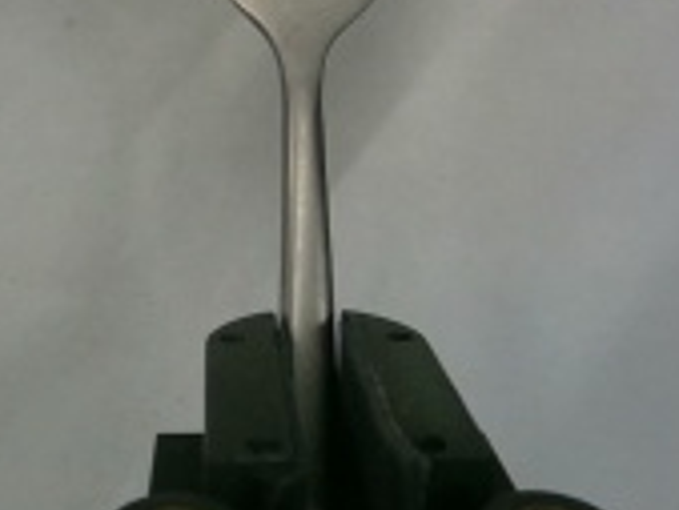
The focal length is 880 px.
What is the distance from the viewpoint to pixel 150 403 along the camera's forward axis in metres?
0.14

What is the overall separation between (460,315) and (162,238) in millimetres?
52

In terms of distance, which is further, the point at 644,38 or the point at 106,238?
the point at 644,38

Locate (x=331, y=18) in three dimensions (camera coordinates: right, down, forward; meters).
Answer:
(-0.001, -0.027, 0.102)

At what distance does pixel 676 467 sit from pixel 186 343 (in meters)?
0.09

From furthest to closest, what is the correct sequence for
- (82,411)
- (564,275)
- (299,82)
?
(564,275) > (82,411) > (299,82)

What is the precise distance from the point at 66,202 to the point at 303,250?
2.40 inches

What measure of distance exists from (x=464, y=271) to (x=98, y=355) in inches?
2.51

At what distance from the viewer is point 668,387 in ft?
0.52

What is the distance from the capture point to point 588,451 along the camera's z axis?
15.3 centimetres

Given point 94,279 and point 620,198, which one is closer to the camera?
point 94,279

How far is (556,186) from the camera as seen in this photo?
0.16m

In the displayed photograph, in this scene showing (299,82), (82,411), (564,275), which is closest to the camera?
(299,82)

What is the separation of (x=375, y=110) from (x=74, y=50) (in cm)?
5.2

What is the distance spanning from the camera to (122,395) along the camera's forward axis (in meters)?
0.14

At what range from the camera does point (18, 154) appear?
0.460 ft

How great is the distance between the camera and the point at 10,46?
14.3 centimetres

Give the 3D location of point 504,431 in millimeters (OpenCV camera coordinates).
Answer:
(27, 30, 150)

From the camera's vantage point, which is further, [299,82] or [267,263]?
[267,263]

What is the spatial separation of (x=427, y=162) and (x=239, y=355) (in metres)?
0.08

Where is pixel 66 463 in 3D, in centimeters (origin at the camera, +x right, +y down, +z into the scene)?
(-4.3, 3.3, 13.3)

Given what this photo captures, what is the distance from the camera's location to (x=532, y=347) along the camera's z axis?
154mm

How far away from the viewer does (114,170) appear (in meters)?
0.14
